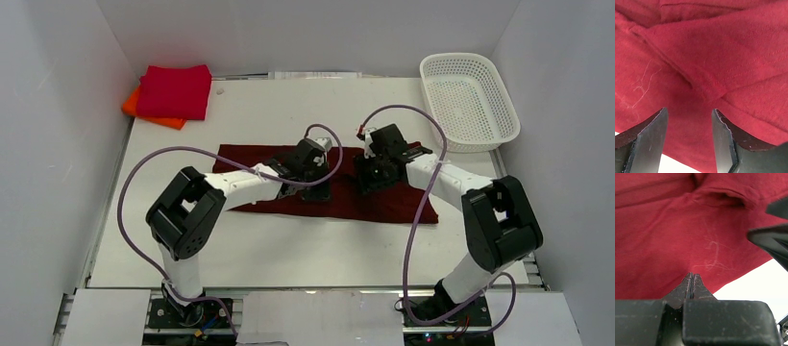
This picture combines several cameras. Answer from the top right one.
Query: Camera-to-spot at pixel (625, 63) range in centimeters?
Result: ~16 centimeters.
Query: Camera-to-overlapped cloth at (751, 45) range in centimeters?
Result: ~14 centimeters.
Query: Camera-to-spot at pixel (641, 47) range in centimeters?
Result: ~16 centimeters.
